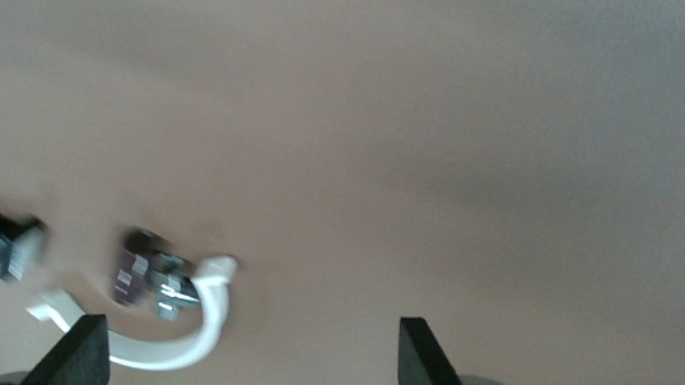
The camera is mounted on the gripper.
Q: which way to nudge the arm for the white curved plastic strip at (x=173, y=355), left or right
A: Left
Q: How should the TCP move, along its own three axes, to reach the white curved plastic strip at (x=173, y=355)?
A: Left by 0.090 m, then down by 0.140 m, then forward by 0.268 m
